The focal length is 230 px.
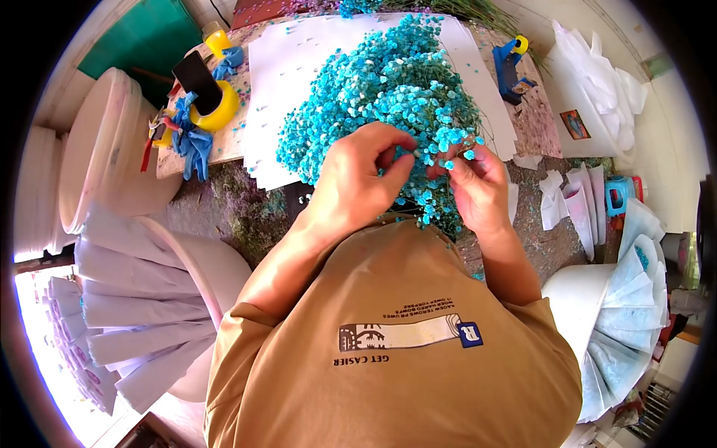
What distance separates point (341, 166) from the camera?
0.195 metres

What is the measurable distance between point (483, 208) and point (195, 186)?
140.8 centimetres

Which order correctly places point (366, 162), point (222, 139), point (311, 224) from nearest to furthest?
1. point (366, 162)
2. point (311, 224)
3. point (222, 139)

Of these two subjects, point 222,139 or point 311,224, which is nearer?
point 311,224

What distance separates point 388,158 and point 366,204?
0.225ft

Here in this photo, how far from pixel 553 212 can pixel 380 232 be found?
144.9cm

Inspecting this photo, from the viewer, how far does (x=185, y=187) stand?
102.4cm

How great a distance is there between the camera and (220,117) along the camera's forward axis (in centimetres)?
40.1

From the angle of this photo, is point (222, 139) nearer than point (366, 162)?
No

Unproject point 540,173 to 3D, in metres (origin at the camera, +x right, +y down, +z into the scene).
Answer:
(1.186, -0.408, 1.195)

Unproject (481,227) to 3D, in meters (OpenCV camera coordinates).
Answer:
(0.143, -0.007, 0.261)

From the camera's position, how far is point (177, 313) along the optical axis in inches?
23.33

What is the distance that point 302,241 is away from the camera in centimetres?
22.6

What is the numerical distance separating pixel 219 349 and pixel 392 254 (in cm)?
27.7

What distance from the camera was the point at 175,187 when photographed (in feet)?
3.257

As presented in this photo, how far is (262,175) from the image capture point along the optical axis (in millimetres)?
429

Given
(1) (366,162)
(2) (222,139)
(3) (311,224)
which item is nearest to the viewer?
(1) (366,162)

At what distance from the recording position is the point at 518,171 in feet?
3.859

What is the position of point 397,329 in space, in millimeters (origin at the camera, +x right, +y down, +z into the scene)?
(30, 92, 206)

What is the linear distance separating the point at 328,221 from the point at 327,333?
0.109 meters

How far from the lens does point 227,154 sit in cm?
43.9

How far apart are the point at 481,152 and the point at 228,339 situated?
387 mm
